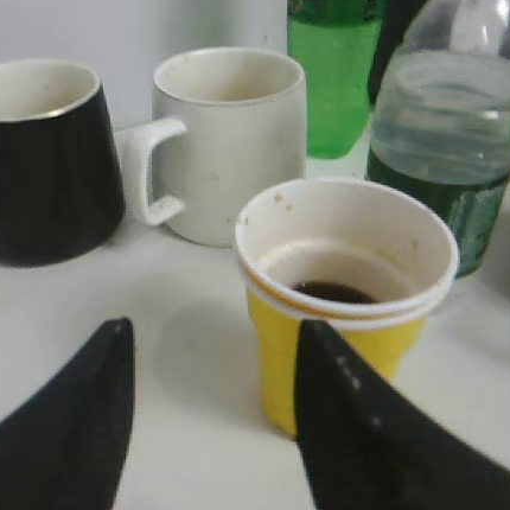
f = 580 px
left/right shift for the black mug (centimeters; positive means left): +8.6
TCP advance needed to reach the black mug (centimeters): 16.8
sideways and up-down end effector shift to the cup at column 225, row 139 (centimeters; use signs: + is left and up): -0.9, +0.3
the cup at column 225, row 139 forward offset from fingertips along the gripper's axis (centimeters): 18.2
the little dark coffee at column 351, row 295 left/right of gripper: right
